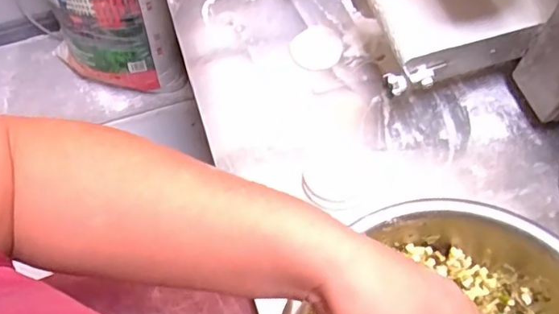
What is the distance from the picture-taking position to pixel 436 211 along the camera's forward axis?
0.502 metres

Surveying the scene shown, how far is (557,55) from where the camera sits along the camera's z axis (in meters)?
0.615

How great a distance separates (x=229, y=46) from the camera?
71.8 cm

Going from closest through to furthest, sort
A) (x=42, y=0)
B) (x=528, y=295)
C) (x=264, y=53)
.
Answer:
(x=528, y=295) → (x=264, y=53) → (x=42, y=0)

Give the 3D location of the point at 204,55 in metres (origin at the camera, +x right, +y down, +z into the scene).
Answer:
(-0.106, -0.143, 0.717)

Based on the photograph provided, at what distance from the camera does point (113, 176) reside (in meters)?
0.300

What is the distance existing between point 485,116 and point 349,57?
0.197 meters

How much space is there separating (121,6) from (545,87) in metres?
1.069

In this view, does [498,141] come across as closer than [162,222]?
No

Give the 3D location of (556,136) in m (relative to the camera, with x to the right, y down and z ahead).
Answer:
(0.356, -0.026, 0.658)

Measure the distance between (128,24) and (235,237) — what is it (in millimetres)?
1222

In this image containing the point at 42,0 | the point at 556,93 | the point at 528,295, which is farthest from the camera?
the point at 42,0

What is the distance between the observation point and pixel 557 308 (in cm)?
51.8

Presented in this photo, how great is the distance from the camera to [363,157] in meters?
0.651

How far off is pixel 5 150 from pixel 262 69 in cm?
43.5

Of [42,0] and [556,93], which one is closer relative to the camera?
[556,93]

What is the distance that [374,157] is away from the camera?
25.64 inches

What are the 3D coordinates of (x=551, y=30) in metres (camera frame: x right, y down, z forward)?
(0.309, -0.143, 0.581)

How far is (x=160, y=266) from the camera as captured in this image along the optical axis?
31.0cm

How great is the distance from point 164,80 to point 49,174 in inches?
51.43

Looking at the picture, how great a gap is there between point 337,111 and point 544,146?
10.54 inches

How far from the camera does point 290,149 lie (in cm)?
66.3

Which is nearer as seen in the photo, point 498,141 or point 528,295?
point 528,295
